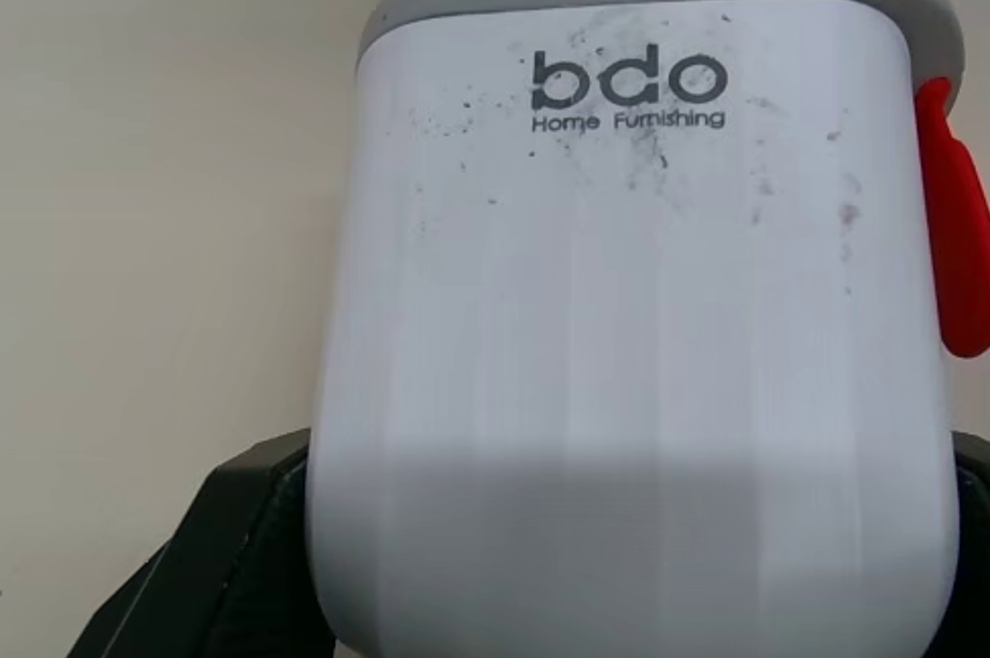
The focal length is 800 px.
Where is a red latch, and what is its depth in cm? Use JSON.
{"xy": [962, 238], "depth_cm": 8.8}
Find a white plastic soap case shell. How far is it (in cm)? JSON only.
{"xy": [641, 360], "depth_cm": 7.0}
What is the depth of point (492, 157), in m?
0.080
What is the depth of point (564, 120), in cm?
8.0
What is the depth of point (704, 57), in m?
0.080
